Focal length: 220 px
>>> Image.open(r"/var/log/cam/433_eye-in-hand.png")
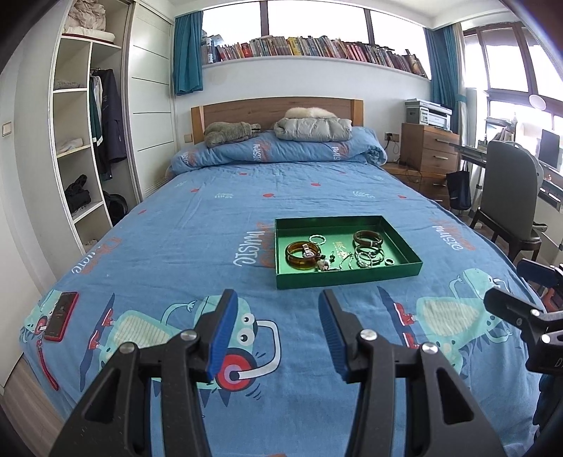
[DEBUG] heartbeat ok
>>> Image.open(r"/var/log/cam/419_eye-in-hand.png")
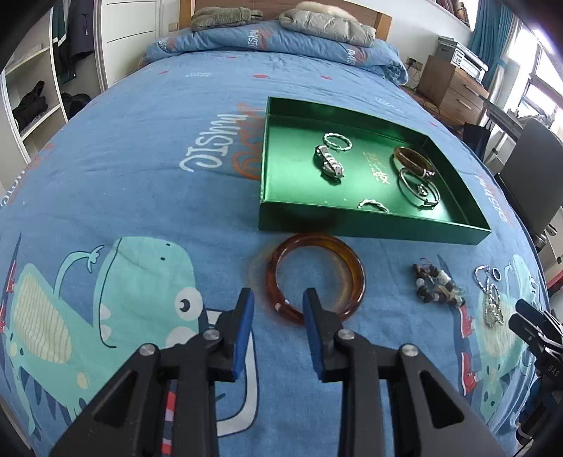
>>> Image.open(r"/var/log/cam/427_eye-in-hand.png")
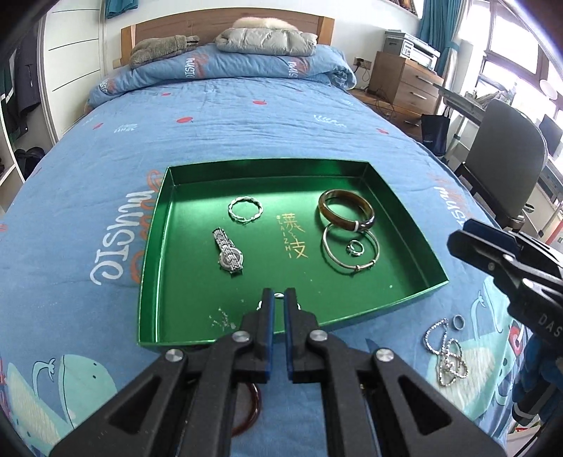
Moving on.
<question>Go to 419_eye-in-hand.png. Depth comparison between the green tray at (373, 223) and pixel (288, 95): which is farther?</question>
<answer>Of the green tray at (373, 223) and pixel (288, 95), the camera is farther from pixel (288, 95).</answer>
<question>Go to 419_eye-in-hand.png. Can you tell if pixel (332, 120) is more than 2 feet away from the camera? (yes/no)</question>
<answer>No</answer>
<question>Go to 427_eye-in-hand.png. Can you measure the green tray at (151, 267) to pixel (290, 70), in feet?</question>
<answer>Taking depth into account, the green tray at (151, 267) and pixel (290, 70) are 3.9 feet apart.</answer>
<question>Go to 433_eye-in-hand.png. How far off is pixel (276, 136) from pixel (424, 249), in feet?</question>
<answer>distance from pixel (424, 249) to pixel (276, 136) is roughly 4.2 feet</answer>
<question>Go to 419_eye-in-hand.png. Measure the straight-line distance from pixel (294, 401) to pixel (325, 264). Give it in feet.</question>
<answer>The direct distance between pixel (294, 401) and pixel (325, 264) works out to 0.4 feet.</answer>
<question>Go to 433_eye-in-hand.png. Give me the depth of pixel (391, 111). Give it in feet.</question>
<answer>The range from the camera to pixel (391, 111) is 5.4 feet.</answer>
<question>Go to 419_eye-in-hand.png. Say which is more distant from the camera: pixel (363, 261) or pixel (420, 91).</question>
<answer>Checking pixel (363, 261) against pixel (420, 91), the farther from the camera turns out to be pixel (420, 91).</answer>
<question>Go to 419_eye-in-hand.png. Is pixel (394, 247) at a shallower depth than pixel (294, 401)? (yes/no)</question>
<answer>No</answer>
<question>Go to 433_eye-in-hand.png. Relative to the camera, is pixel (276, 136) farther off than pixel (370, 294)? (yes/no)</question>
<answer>Yes</answer>
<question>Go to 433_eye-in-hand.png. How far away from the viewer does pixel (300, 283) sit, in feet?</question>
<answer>Along the camera's viewing axis, pixel (300, 283) is 1.2 feet out.</answer>
